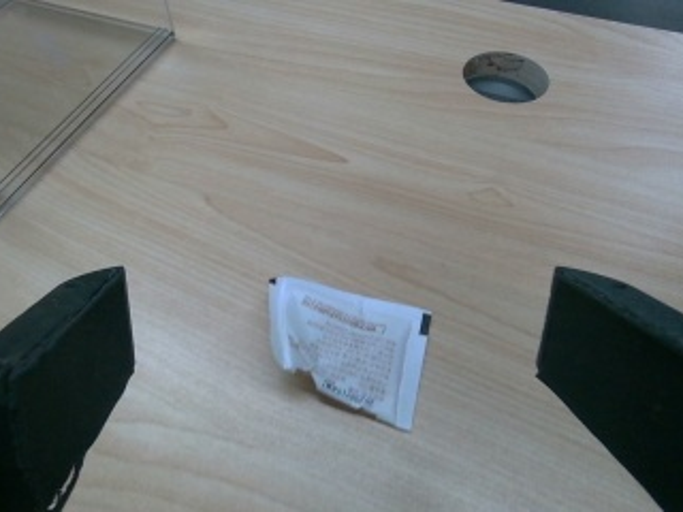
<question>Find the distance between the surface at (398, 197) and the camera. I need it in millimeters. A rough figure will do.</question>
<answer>232</answer>
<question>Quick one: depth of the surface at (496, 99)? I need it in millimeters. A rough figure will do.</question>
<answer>276</answer>
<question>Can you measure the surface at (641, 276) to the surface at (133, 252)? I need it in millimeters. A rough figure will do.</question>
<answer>226</answer>
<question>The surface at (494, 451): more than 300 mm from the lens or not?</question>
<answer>No</answer>
